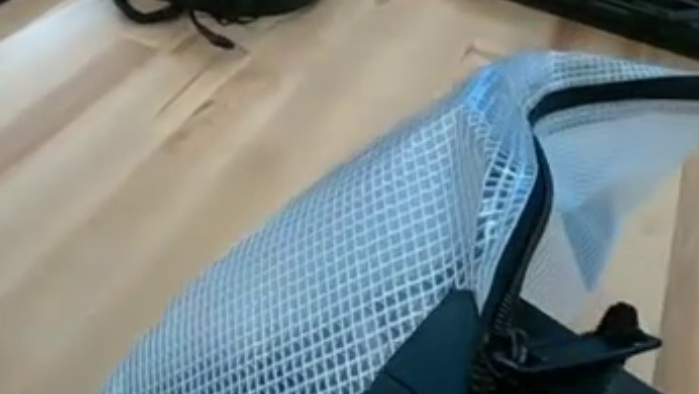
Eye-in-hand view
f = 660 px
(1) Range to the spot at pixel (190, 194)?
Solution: The depth is 38.6 cm.
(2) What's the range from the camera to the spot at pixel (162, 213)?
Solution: It's roughly 37.5 cm from the lens.
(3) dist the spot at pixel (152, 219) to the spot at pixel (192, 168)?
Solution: Roughly 4.4 cm in a straight line.
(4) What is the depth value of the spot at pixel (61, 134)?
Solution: About 41.5 cm.
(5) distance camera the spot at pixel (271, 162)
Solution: About 40.6 cm.
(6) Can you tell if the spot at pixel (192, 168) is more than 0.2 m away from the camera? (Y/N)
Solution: Y
